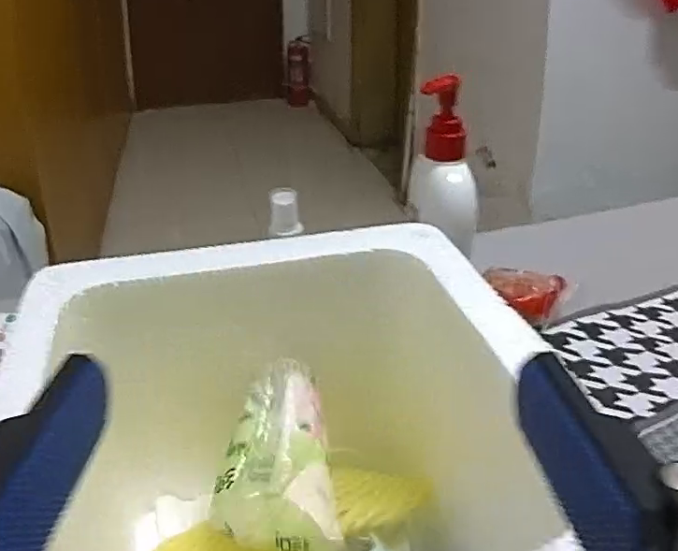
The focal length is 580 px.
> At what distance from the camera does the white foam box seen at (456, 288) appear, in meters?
~0.211 m.
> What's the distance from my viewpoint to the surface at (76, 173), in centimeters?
~168.5 cm.
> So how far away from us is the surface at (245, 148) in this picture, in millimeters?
~2978 mm.
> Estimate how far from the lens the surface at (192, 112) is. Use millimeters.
~3544 mm.
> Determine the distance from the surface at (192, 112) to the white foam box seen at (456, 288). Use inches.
~143.1 in.
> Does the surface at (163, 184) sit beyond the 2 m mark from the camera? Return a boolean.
True
